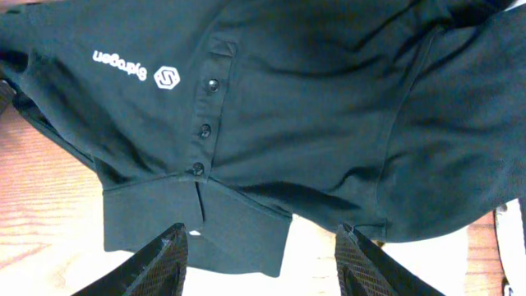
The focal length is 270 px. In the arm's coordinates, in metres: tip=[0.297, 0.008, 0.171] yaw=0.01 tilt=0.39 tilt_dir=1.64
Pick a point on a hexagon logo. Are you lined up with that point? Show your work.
Hexagon logo: at (167, 78)
Going straight down, the gripper lands at: (266, 174)
Gap right in the image ≈ -0.101 m
Gap up in the image ≈ 0.097 m
Image right, in the arm's axes = (cos(yaw), sin(yaw)) = (cos(0.01), sin(0.01)) = (1.000, 0.010)
Image up, in the arm's axes = (-sin(yaw), cos(yaw)) = (-0.010, 1.000)
Move = gap right × image right + gap up × image up = -0.101 × (1.000, 0.010) + 0.097 × (-0.010, 1.000) = (-0.102, 0.096) m
Goal = tip + move = (0.297, 0.008) + (-0.102, 0.096) = (0.195, 0.104) m
Length of the move = √((-0.102)² + 0.096²) = 0.140 m
Lined up (within 0.02 m)? 0.140 ≥ 0.02, so no
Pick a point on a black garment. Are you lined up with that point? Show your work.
Black garment: at (312, 123)
Going straight down, the gripper lands at: (266, 174)
Gap right in the image ≈ 0.048 m
Gap up in the image ≈ 0.052 m
Image right, in the arm's axes = (cos(yaw), sin(yaw)) = (cos(0.01), sin(0.01)) = (1.000, 0.010)
Image up, in the arm's axes = (-sin(yaw), cos(yaw)) = (-0.010, 1.000)
Move = gap right × image right + gap up × image up = 0.048 × (1.000, 0.010) + 0.052 × (-0.010, 1.000) = (0.047, 0.052) m
Goal = tip + move = (0.297, 0.008) + (0.047, 0.052) = (0.344, 0.060) m
Length of the move = √(0.047² + 0.052²) = 0.070 m
Lined up (within 0.02 m)? 0.070 ≥ 0.02, so no
